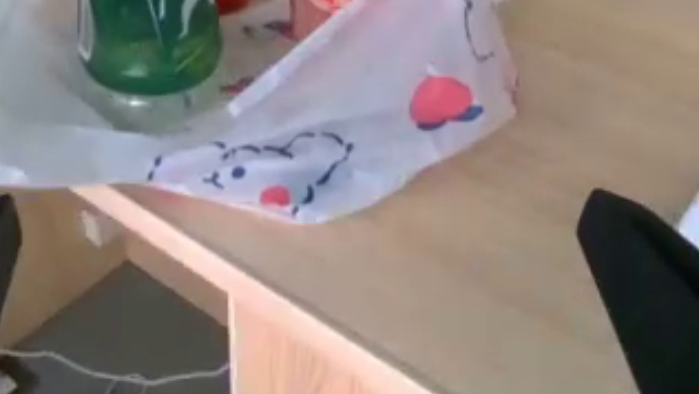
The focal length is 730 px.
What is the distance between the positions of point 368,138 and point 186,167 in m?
0.074

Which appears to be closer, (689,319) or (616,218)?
(689,319)

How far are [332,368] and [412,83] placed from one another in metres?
0.120

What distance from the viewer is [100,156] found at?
10.66 inches

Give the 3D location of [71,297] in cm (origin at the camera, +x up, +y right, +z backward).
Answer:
(-19.8, -55.0, -137.0)

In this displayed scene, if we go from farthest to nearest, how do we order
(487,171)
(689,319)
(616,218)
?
(487,171) > (616,218) > (689,319)

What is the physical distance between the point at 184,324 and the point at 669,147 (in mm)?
1100

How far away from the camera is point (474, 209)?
31.6 cm

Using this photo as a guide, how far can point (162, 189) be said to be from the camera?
299 mm

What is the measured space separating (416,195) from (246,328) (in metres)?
0.092

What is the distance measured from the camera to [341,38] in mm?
318

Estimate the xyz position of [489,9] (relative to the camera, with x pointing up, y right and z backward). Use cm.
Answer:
(8.3, 6.1, -34.3)

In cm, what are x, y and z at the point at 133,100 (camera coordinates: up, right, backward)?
(4.5, -10.1, -33.3)

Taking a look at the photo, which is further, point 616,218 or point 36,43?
point 36,43

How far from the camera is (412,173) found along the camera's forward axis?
30.8 centimetres

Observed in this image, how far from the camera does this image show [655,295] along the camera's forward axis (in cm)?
10.9

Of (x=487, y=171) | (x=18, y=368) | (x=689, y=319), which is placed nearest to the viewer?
(x=689, y=319)

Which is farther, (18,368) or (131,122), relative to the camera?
(18,368)

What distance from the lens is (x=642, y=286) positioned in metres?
0.113

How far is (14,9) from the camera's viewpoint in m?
0.350

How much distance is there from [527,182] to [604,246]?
0.211 m

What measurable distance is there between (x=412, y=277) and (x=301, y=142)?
69 mm

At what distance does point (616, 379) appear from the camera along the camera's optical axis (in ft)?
0.867
